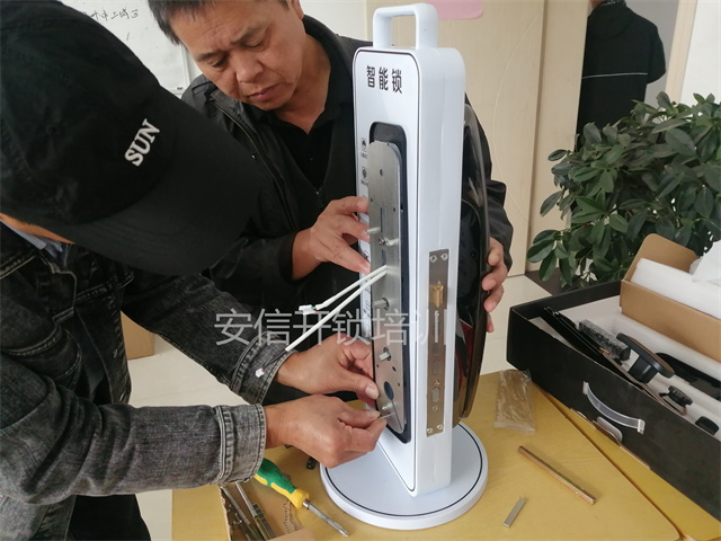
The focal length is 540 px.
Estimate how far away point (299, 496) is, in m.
0.690
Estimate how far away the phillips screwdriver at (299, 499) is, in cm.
70.5
